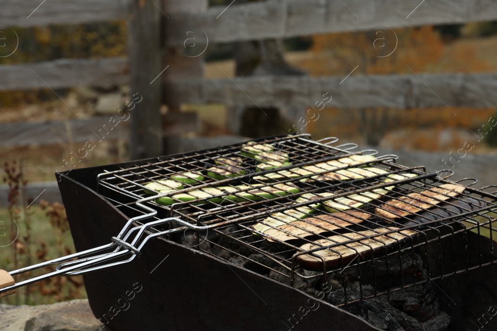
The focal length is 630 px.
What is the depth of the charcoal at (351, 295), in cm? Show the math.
Edge pixels: (327, 300), (374, 288)
Real size ≈ 14.6 cm
Apparent size = sqrt((374 - 327)^2 + (300 - 288)^2) = 49 px
Distance from the camera = focal length * real size / apparent size = 630 * 14.6 / 49 = 187.7 cm
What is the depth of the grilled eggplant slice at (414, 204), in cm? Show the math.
Edge pixels: (376, 215), (464, 187)
Real size ≈ 31.2 cm
Apparent size = sqrt((464 - 376)^2 + (215 - 187)^2) = 92 px
Distance from the camera = focal length * real size / apparent size = 630 * 31.2 / 92 = 213.7 cm
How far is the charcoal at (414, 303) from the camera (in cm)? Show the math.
Edge pixels: (390, 304), (434, 291)
Real size ≈ 15.1 cm
Apparent size = sqrt((434 - 390)^2 + (304 - 291)^2) = 46 px
Distance from the camera = focal length * real size / apparent size = 630 * 15.1 / 46 = 206.8 cm
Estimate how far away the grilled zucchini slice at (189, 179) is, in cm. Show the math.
Edge pixels: (171, 175), (203, 180)
Real size ≈ 12.5 cm
Apparent size = sqrt((203 - 171)^2 + (180 - 175)^2) = 32 px
Distance from the camera = focal length * real size / apparent size = 630 * 12.5 / 32 = 246.1 cm
